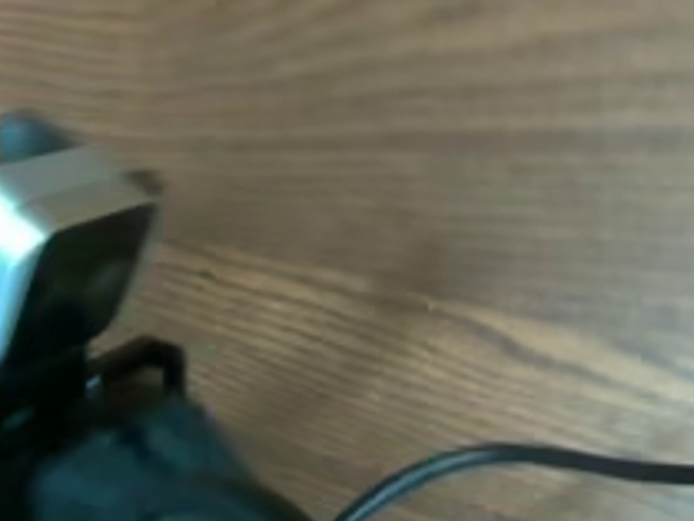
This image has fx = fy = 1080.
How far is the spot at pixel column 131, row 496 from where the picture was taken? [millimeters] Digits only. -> 239
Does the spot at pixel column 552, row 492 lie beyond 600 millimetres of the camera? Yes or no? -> No
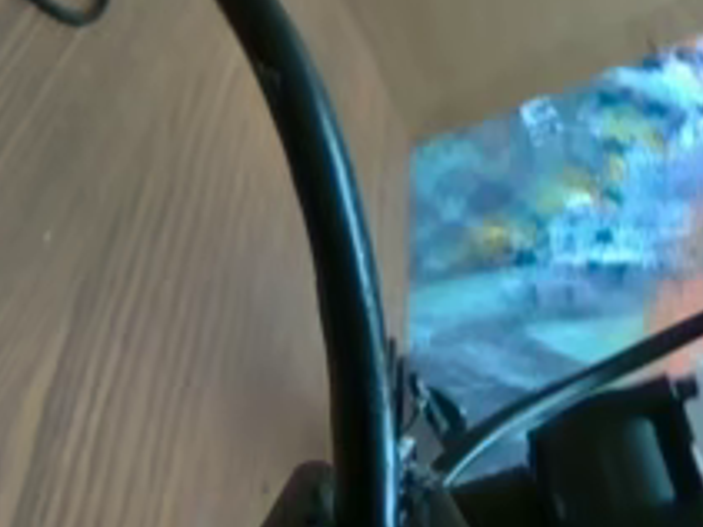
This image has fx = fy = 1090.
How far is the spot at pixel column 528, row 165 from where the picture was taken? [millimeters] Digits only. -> 1095
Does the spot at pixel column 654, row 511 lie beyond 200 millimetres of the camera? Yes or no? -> Yes
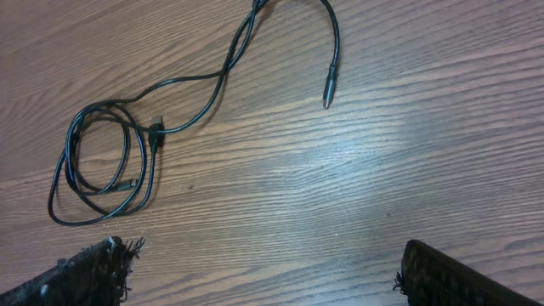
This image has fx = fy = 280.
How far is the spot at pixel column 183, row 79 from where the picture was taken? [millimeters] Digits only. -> 340
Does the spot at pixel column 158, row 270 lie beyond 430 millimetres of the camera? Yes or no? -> No
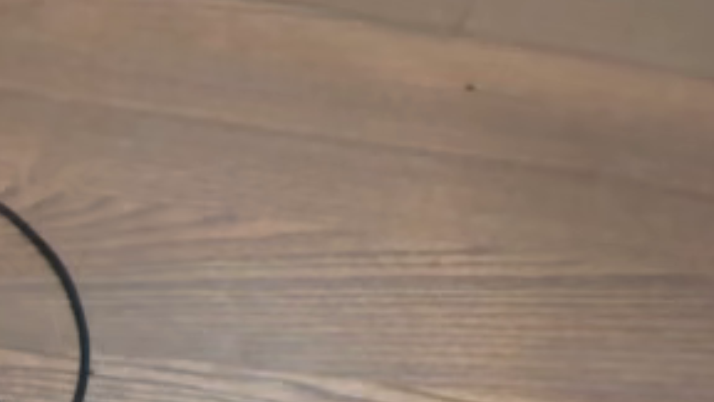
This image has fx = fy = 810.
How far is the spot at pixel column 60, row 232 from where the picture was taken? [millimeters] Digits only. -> 479
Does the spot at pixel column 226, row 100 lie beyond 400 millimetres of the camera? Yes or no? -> Yes
